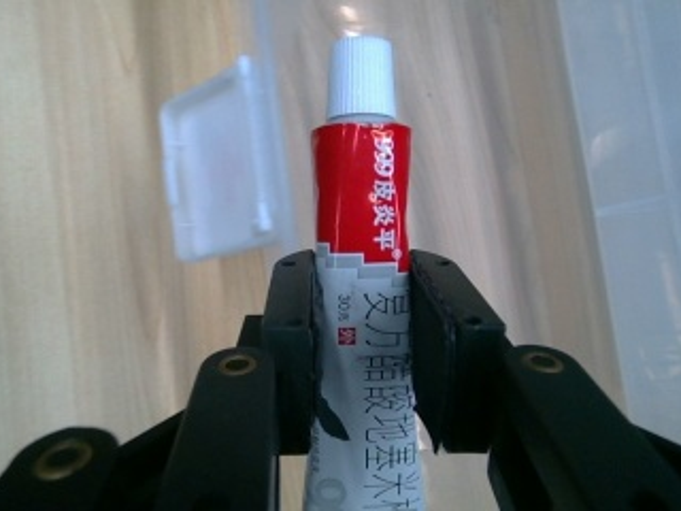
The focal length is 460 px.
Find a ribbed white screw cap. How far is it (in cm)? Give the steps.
Location: (362, 88)
Edge pixels: (330, 77), (392, 77)
Span in pixels = 392 - 330 = 62 px
Real span ≈ 1.3 cm
Depth = focal length * real span / span in pixels = 460 * 1.3 / 62 = 9.6 cm
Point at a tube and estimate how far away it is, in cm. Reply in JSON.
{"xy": [364, 473], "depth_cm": 9.2}
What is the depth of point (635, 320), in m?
0.30
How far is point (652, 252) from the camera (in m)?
0.31
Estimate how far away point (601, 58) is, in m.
0.32
